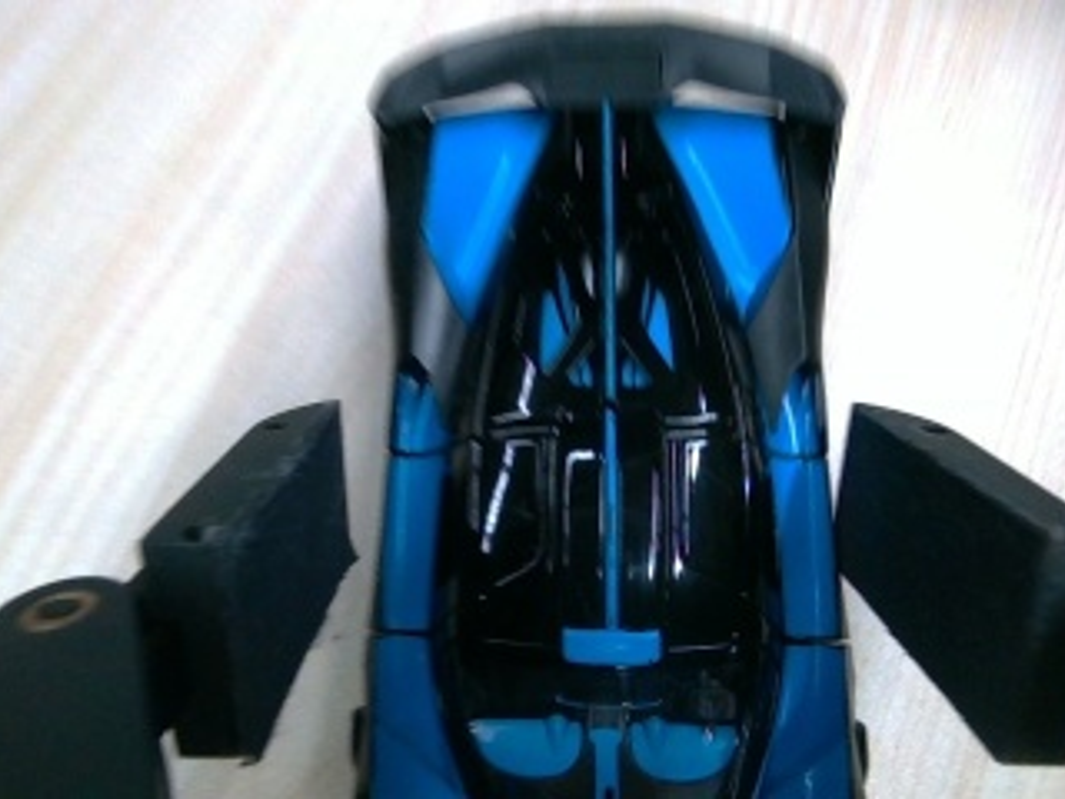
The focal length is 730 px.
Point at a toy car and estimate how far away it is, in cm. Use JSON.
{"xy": [610, 657], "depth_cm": 8.6}
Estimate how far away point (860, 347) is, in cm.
12.8
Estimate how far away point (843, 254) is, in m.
0.132
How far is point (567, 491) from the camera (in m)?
0.084
